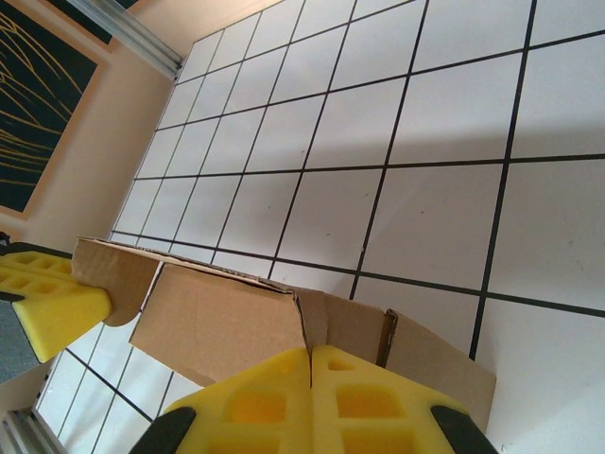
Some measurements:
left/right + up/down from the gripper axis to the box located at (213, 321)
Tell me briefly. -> It's 43 mm left and 42 mm down.
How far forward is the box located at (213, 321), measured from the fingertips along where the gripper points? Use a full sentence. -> Along where the gripper points, the separation between its tips and the box located at (213, 321) is 68 mm.
